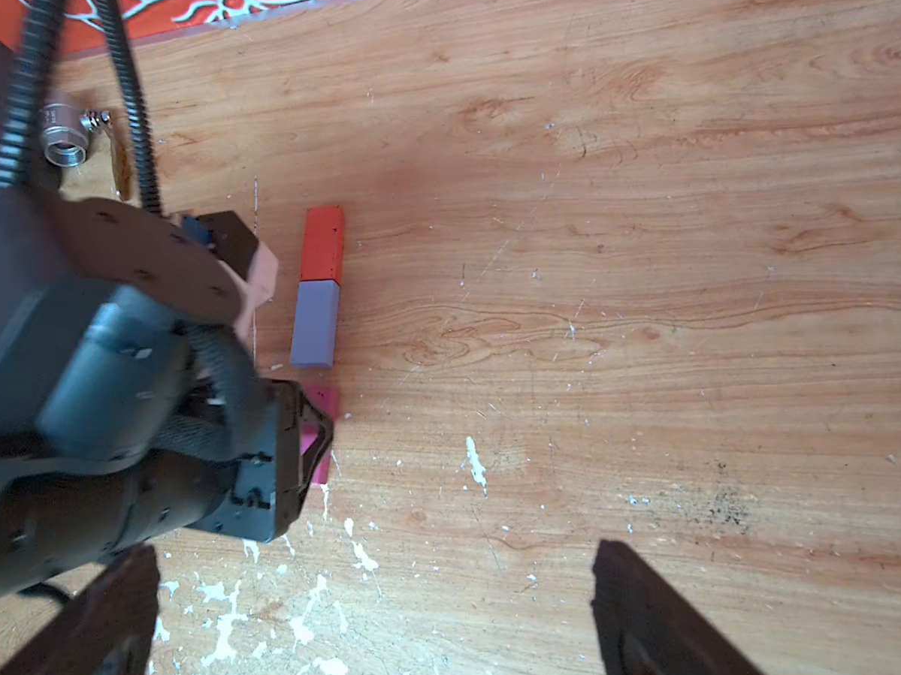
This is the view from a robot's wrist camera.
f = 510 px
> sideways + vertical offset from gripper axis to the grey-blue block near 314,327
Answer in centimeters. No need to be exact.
5 left, 11 down
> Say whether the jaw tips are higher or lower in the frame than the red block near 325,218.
lower
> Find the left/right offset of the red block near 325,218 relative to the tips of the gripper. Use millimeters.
46 left
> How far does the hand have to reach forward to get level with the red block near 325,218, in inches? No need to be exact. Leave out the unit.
13
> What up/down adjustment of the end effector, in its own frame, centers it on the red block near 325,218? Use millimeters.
51 down
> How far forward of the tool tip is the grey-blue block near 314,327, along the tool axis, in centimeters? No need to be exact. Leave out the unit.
26
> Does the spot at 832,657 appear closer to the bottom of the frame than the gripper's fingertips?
yes
